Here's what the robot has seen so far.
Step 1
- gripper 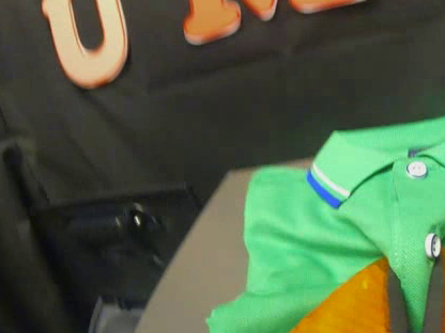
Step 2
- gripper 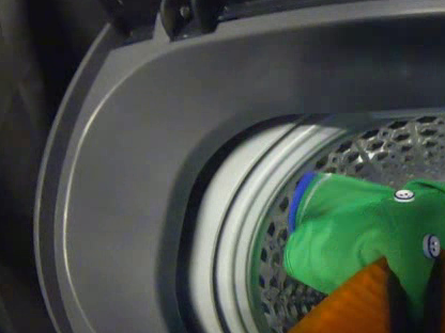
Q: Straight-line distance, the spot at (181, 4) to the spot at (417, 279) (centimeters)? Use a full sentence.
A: Measured point to point, the spot at (181, 4) and the spot at (417, 279) are 18.2 cm apart.
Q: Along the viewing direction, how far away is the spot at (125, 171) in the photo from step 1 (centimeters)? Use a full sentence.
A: Relative to the camera, the spot at (125, 171) in the photo from step 1 sits at a depth of 95.5 cm.
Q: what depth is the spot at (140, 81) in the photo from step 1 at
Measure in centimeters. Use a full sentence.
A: The distance from the camera to the spot at (140, 81) in the photo from step 1 comes out to 76.7 cm.
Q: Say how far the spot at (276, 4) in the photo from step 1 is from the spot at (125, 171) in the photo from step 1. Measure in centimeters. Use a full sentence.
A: The straight-line distance between the spot at (276, 4) in the photo from step 1 and the spot at (125, 171) in the photo from step 1 is 62.9 cm.
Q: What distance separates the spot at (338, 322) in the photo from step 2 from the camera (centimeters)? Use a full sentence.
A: Along the camera's viewing axis, the spot at (338, 322) in the photo from step 2 is 9.8 cm out.
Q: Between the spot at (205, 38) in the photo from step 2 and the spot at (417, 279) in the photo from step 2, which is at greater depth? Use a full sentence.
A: Of the two, the spot at (205, 38) in the photo from step 2 and the spot at (417, 279) in the photo from step 2, the farther is the spot at (205, 38) in the photo from step 2.
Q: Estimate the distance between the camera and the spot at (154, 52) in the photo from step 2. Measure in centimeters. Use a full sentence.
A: Seen from the camera, the spot at (154, 52) in the photo from step 2 lies at a depth of 17.4 cm.
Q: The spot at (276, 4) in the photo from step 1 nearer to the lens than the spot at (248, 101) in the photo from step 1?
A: yes
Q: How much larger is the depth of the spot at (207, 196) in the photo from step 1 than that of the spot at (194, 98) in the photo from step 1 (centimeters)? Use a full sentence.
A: The range offset of the spot at (207, 196) in the photo from step 1 beyond the spot at (194, 98) in the photo from step 1 is 13.4 cm.
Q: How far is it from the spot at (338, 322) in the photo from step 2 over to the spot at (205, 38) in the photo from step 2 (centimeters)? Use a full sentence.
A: As the crow flies, the spot at (338, 322) in the photo from step 2 to the spot at (205, 38) in the photo from step 2 is 14.1 cm.
